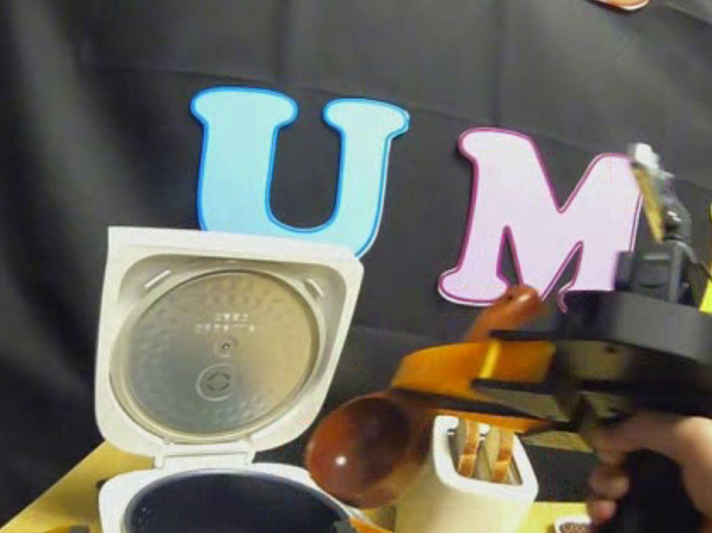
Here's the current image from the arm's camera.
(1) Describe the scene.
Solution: A hand holds a black gripper device with orange fingers grasping a brown ladle-like spoon near an open white rice cooker. A white toaster with bread slices in it stands nearby. Behind them, a blue letter U and a pink letter M hang on a black cloth.
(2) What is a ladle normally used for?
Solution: It is normally used for scooping and serving food such as soup or rice.
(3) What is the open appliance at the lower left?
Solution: It is a white rice cooker with its lid raised.
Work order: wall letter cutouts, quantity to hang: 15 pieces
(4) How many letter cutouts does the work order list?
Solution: 15 pieces
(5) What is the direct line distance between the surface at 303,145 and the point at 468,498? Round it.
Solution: ~0.59 metres
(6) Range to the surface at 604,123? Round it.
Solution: ~0.84 metres
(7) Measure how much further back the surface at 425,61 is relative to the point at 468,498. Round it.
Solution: ~0.29 metres
